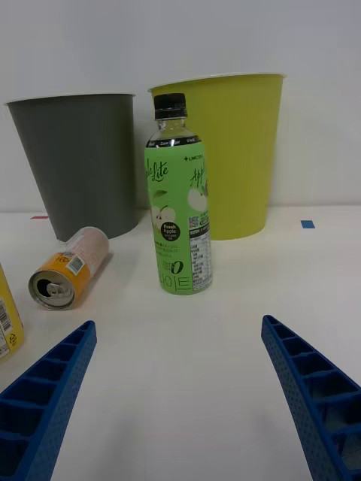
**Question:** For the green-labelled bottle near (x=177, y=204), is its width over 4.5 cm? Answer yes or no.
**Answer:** yes

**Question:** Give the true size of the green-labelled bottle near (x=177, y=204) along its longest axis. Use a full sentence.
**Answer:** At its longest, the green-labelled bottle near (x=177, y=204) measures roughly 20.7 cm.

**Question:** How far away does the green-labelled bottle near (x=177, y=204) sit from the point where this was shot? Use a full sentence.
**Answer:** Relative to the camera, the green-labelled bottle near (x=177, y=204) sits at a depth of 29.0 cm.

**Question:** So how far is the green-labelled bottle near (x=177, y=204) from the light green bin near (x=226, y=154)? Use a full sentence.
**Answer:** A string stretched from the green-labelled bottle near (x=177, y=204) to the light green bin near (x=226, y=154) would measure 15.9 cm.

